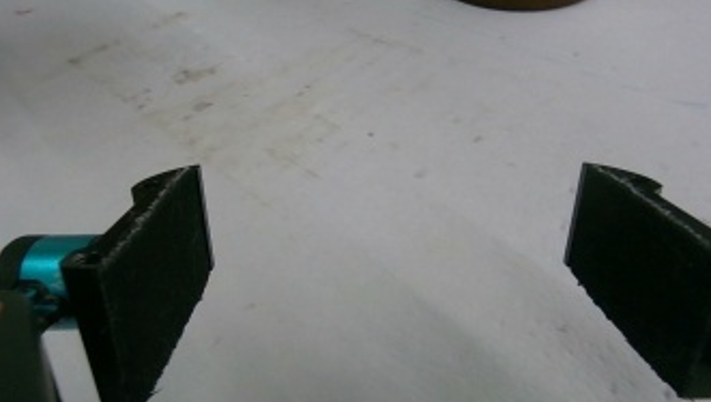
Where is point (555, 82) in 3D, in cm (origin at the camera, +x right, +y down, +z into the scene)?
(9.4, -5.5, 22.1)

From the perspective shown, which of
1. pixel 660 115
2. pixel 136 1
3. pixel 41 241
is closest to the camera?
pixel 41 241

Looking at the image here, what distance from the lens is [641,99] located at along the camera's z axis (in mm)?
208

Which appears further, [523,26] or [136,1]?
[136,1]

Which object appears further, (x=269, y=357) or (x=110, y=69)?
(x=110, y=69)

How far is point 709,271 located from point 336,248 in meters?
0.109

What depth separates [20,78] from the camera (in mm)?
252

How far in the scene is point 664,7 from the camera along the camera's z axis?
26.5 centimetres

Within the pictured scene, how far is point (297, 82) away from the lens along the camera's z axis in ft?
0.762

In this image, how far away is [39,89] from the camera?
243 mm

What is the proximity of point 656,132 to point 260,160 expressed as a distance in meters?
0.163

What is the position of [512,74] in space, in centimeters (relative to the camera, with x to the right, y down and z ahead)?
(7.6, -6.1, 22.8)

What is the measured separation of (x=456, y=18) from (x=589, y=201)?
199 millimetres

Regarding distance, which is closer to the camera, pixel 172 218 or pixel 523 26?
pixel 172 218

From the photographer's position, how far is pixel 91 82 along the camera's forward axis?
0.245 meters

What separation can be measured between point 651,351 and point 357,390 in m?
0.073

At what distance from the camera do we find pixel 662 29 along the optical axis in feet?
0.818

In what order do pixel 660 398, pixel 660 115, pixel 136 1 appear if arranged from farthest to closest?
pixel 136 1 > pixel 660 115 > pixel 660 398

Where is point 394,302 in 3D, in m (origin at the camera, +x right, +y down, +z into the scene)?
(0.012, 0.031, 0.144)

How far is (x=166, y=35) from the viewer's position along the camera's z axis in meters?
0.276

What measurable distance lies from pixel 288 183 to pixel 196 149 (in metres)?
0.049

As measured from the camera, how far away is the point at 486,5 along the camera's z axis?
276 mm

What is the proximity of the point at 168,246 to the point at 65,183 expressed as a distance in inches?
5.35
